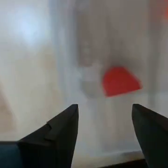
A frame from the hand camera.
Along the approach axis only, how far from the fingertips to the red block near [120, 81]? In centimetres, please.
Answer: Measured along the approach axis, the fingertips are short of the red block near [120, 81] by 8.3cm.
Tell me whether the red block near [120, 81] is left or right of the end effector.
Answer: With respect to the fingers, the red block near [120, 81] is located on the right.
